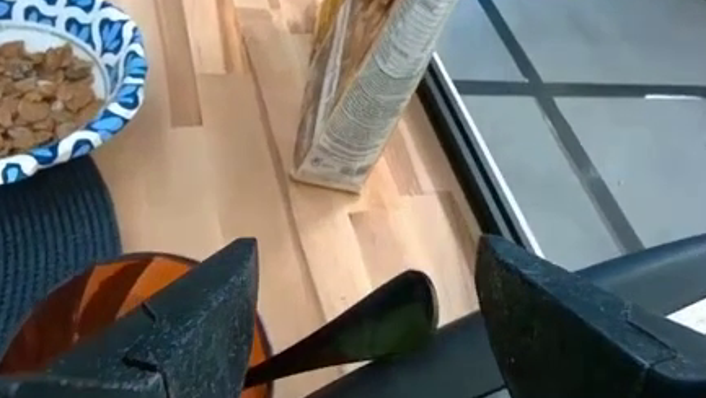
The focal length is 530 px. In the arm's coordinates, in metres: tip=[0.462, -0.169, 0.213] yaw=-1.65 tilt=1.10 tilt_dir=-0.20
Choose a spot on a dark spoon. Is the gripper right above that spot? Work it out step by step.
Dark spoon: pixel (341, 333)
Spot straight below the gripper: below the picture
Offset right in the picture ≈ 0.006 m
Offset up in the picture ≈ 0.011 m
Picture right, in the arm's axes = (cos(yaw), sin(yaw)) = (cos(-1.65), sin(-1.65)) = (-0.079, -0.997)
Picture up, in the arm's axes = (-sin(yaw), cos(yaw)) = (0.997, -0.079)
Move = offset right * picture right + offset up * picture up = 0.006 * (-0.079, -0.997) + 0.011 * (0.997, -0.079) = (0.010, -0.007) m
Target = tip + move = (0.462, -0.169) + (0.010, -0.007) = (0.472, -0.176) m
Length of the move = sqrt(0.010^2 + (-0.007)^2) = 0.012 m
Lined up (within 0.02 m)? 0.012 < 0.02, so yes
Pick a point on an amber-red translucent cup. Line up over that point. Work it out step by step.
Amber-red translucent cup: pixel (75, 312)
Spot straight below the gripper: below the picture
Offset right in the picture ≈ -0.080 m
Offset up in the picture ≈ 0.030 m
Picture right, in the arm's axes = (cos(yaw), sin(yaw)) = (cos(-1.65), sin(-1.65)) = (-0.079, -0.997)
Picture up, in the arm's axes = (-sin(yaw), cos(yaw)) = (0.997, -0.079)
Move = offset right * picture right + offset up * picture up = -0.080 * (-0.079, -0.997) + 0.030 * (0.997, -0.079) = (0.036, 0.077) m
Target = tip + move = (0.462, -0.169) + (0.036, 0.077) = (0.498, -0.092) m
Length of the move = sqrt(0.036^2 + 0.077^2) = 0.085 m
Lined up to begin with (within 0.02 m)? 0.085 >= 0.02, so no
